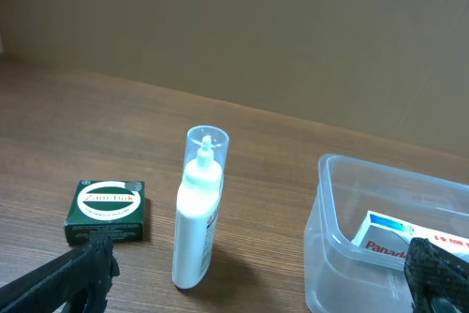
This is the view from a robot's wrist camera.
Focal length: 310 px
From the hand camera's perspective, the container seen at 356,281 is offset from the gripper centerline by 11.0 centimetres down.
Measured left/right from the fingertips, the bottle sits 4.2 centimetres to the left.
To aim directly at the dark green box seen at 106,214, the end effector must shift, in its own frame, down.
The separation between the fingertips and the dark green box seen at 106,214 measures 23.0 centimetres.
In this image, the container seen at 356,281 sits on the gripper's right.
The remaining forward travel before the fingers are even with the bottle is 10.5 centimetres.
